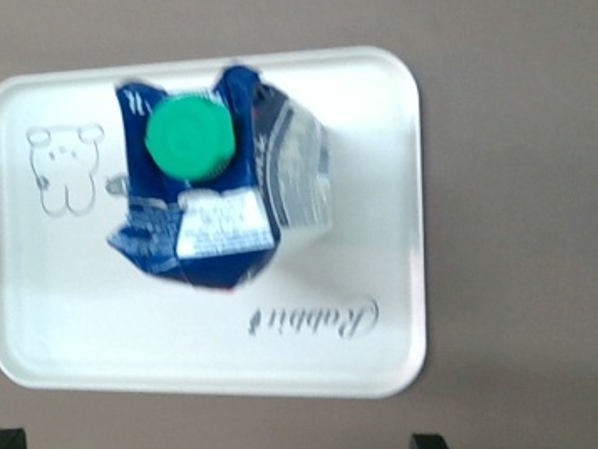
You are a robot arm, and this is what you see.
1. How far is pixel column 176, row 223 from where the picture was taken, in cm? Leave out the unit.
23.9
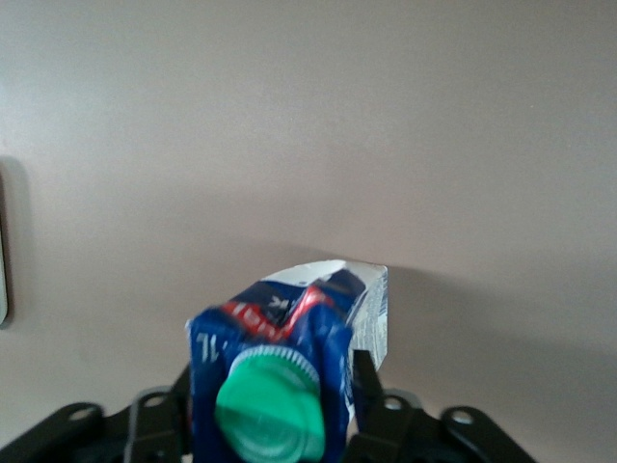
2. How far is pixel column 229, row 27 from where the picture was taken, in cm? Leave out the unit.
31.1
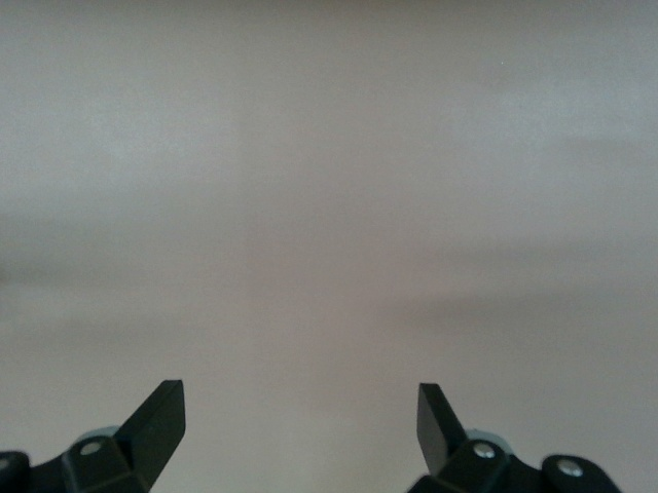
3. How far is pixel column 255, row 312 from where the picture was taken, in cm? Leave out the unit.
58.7
